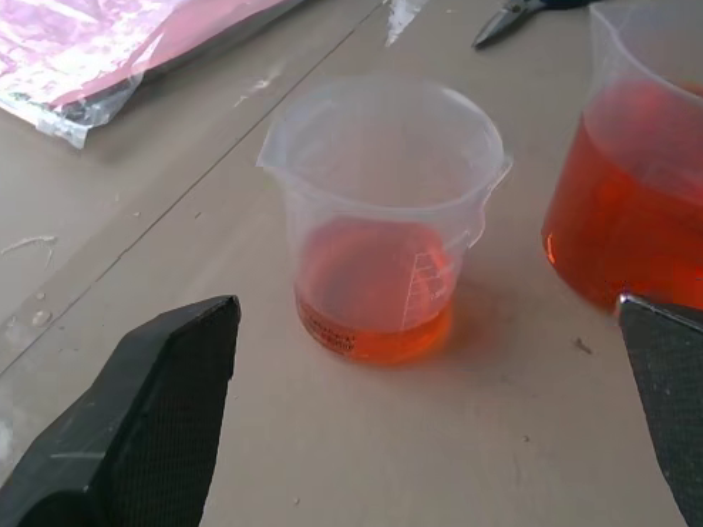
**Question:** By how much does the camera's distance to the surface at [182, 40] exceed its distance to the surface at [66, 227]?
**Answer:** 8.1 cm

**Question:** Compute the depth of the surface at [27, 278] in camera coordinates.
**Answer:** 23.5 cm

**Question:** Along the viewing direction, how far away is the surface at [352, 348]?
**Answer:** 20.8 cm

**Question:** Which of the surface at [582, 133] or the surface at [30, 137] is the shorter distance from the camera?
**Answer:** the surface at [582, 133]

